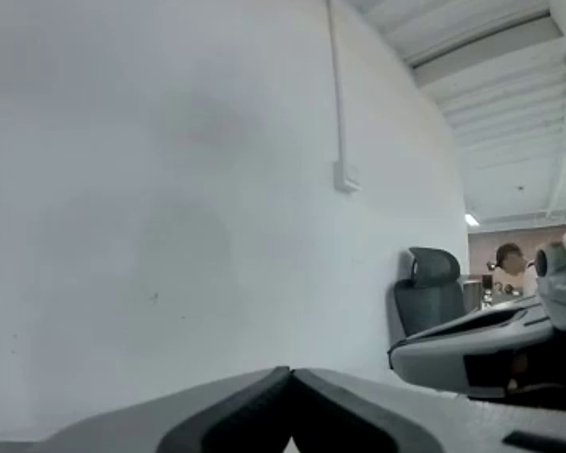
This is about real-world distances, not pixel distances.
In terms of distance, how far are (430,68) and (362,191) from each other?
1649mm

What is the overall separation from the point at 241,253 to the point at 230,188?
0.480 ft

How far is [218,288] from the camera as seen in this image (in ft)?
1.544

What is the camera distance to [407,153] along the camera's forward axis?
1.199 meters

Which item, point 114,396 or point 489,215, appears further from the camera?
point 489,215

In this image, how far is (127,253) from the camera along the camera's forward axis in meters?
0.377

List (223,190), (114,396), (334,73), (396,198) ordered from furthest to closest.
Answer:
(396,198), (334,73), (223,190), (114,396)

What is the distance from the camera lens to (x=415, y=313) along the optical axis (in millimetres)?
818

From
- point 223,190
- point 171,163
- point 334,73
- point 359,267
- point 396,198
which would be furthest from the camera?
point 396,198

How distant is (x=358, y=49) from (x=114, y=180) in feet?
4.223

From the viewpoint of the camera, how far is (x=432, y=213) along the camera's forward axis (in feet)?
4.391

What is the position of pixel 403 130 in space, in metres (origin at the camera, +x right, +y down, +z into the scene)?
(0.682, -0.566, 1.241)

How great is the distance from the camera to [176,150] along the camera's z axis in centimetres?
46.3

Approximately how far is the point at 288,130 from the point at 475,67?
195.3cm

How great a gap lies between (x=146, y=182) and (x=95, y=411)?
1.406ft

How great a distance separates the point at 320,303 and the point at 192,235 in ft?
1.286

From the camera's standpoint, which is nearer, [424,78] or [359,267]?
[359,267]

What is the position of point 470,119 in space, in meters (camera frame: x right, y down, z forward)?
(2.000, -1.223, 2.092)

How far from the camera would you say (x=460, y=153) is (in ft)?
9.052

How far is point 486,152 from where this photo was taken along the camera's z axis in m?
2.570

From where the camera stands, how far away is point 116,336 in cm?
33.6

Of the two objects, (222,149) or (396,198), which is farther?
(396,198)

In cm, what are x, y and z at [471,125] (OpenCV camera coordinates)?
(210.5, -120.4, 218.7)
